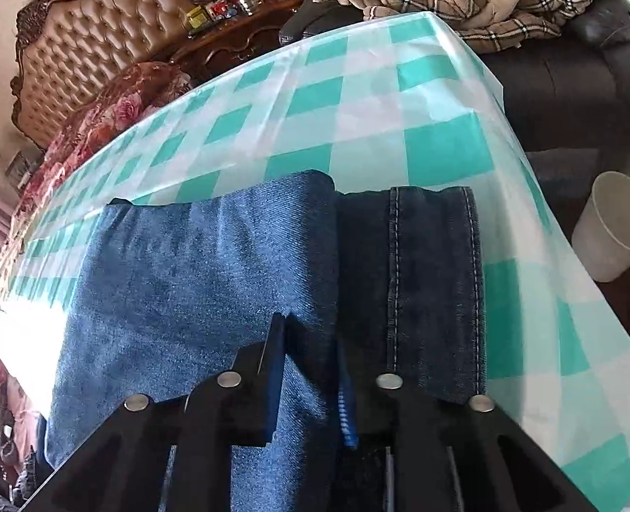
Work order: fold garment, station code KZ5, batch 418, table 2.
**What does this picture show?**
A two-jawed black gripper is positioned over folded blue denim on a checked table covering, with a room's furniture in the background.

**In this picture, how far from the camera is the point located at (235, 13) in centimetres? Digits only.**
87.0

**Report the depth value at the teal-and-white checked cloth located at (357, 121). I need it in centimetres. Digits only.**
22.2

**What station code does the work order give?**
KZ5

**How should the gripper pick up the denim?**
Pinch a fold and lift gently.

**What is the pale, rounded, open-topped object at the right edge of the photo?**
A cup or small bin.

